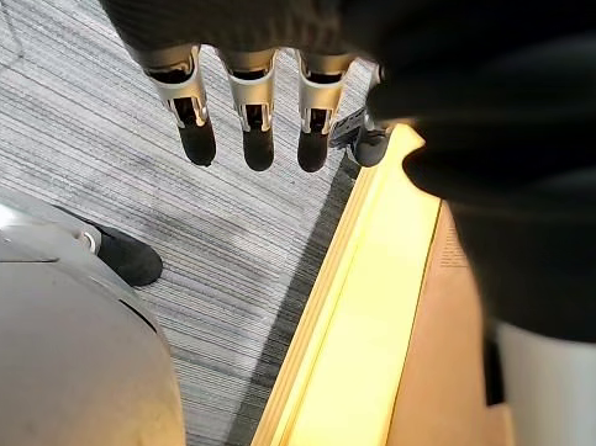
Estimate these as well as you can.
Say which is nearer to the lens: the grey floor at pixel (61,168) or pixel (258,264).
The grey floor at pixel (61,168)
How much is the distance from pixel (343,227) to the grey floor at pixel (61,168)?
15.3 in
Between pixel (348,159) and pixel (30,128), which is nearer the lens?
Pixel (30,128)
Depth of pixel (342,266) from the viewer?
18.7 in
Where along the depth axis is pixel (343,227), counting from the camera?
20.2 in
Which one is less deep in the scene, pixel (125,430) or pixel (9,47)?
Pixel (125,430)
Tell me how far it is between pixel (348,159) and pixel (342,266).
11.3 in
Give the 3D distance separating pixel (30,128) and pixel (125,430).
21.1 in
